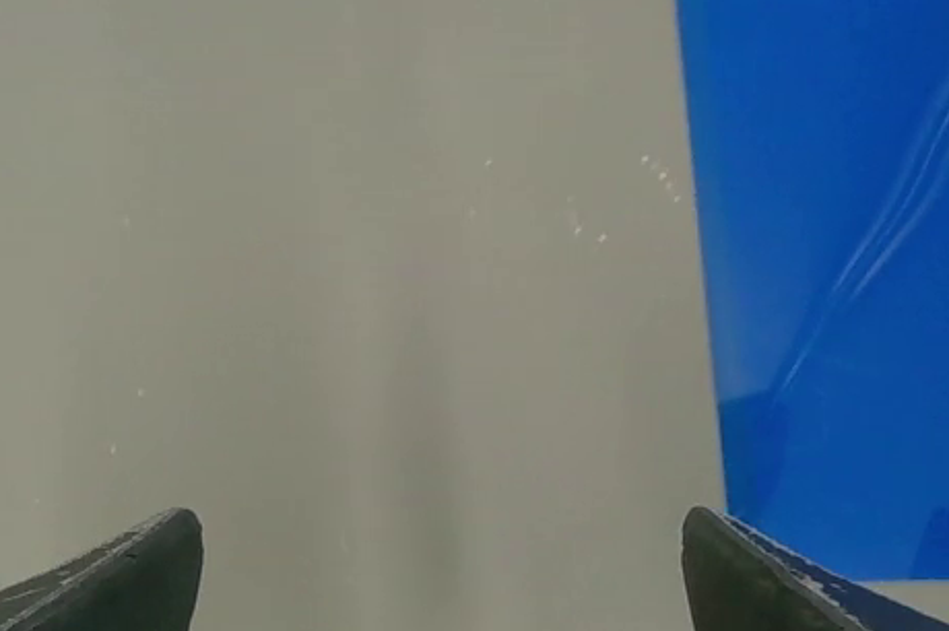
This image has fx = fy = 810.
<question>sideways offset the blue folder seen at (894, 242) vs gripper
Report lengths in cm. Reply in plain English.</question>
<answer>Probably 21.1 centimeters right.</answer>
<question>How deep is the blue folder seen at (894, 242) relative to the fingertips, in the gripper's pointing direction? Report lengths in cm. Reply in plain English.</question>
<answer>22.8 centimeters along the approach axis.</answer>
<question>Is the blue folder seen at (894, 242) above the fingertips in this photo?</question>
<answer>Yes.</answer>
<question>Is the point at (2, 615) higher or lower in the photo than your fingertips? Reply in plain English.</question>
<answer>In the photo, the point at (2, 615) appears lower than the fingertips.</answer>
